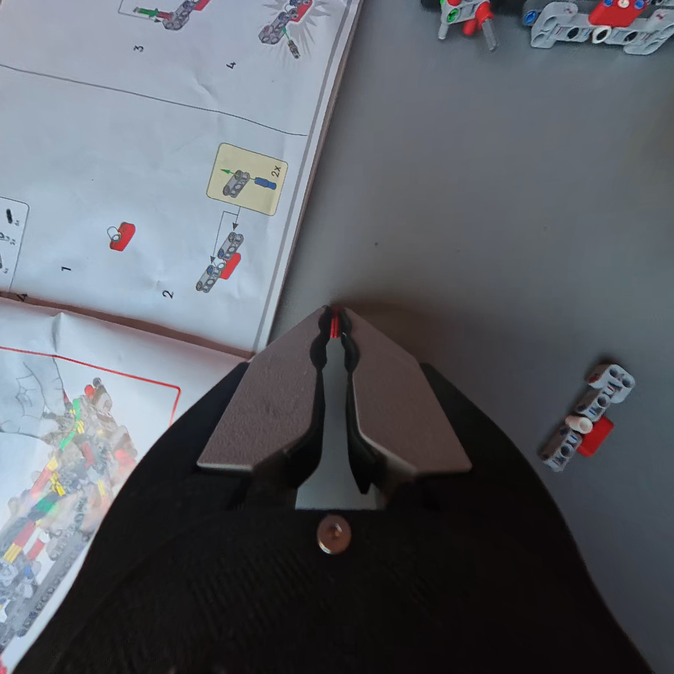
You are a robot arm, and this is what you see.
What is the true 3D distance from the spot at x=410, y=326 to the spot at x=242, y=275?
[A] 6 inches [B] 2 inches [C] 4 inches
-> [C] 4 inches
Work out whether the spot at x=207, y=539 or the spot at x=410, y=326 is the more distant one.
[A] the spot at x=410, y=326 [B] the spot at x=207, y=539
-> [A] the spot at x=410, y=326
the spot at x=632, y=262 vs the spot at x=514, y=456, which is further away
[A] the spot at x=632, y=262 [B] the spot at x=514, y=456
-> [A] the spot at x=632, y=262
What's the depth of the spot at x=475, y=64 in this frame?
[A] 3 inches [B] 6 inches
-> [B] 6 inches
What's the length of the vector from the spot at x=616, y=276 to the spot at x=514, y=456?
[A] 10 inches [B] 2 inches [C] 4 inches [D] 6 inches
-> [D] 6 inches
